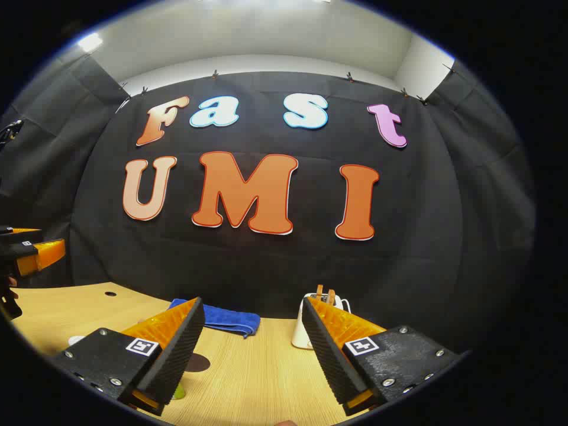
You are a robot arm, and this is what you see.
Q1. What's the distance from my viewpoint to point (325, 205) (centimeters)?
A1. The depth is 60.8 centimeters.

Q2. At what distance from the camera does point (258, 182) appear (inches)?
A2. Point (258, 182) sits about 23.8 inches away.

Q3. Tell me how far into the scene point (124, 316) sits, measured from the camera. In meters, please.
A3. That's 0.333 meters.

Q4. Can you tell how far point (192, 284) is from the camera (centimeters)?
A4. Maybe 56.9 centimeters.

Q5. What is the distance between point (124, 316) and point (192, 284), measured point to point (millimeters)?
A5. About 291 millimeters.

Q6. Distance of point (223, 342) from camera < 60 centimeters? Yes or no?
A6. Yes.

